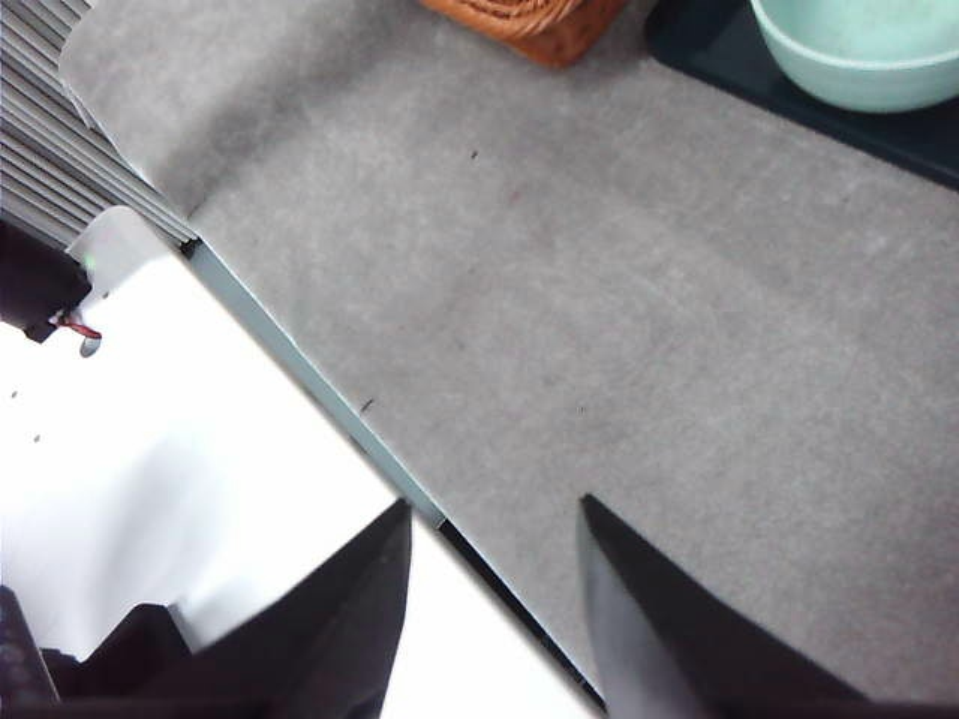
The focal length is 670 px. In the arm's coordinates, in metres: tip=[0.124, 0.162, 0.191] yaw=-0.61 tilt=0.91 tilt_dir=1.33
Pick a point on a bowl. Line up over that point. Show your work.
Bowl: pixel (890, 74)
Where the gripper would land: (673, 613)
Gap right in the picture ≈ 0.110 m
Gap up in the picture ≈ 0.181 m
Picture right, in the arm's axes = (cos(yaw), sin(yaw)) = (cos(-0.61), sin(-0.61)) = (0.820, -0.573)
Picture up, in the arm's axes = (-sin(yaw), cos(yaw)) = (0.573, 0.820)
Move = gap right × picture right + gap up × picture up = 0.110 × (0.820, -0.573) + 0.181 × (0.573, 0.820) = (0.194, 0.085) m
Goal = tip + move = (0.124, 0.162) + (0.194, 0.085) = (0.318, 0.247) m
Distance to move = √(0.194² + 0.085²) = 0.212 m
Lined up to begin with (within 0.02 m)? 0.212 ≥ 0.02, so no
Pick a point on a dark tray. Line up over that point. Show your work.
Dark tray: pixel (711, 41)
Where the gripper would land: (673, 613)
Gap right in the picture ≈ 0.052 m
Gap up in the picture ≈ 0.279 m
Picture right, in the arm's axes = (cos(yaw), sin(yaw)) = (cos(-0.61), sin(-0.61)) = (0.820, -0.573)
Picture up, in the arm's axes = (-sin(yaw), cos(yaw)) = (0.573, 0.820)
Move = gap right × picture right + gap up × picture up = 0.052 × (0.820, -0.573) + 0.279 × (0.573, 0.820) = (0.203, 0.199) m
Goal = tip + move = (0.124, 0.162) + (0.203, 0.199) = (0.327, 0.361) m
Distance to move = √(0.203² + 0.199²) = 0.284 m
Lined up to begin with (within 0.02 m)? 0.284 ≥ 0.02, so no
